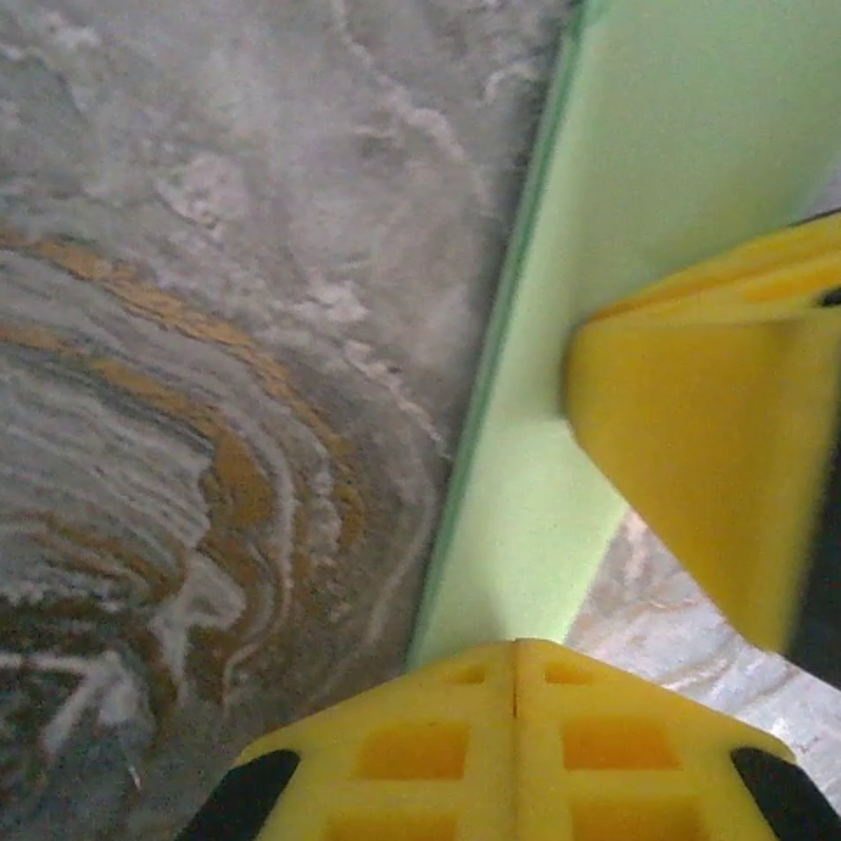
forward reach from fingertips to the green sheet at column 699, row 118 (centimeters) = 3.4
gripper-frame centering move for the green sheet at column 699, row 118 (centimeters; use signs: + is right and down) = 2.5, -6.9
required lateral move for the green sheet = right
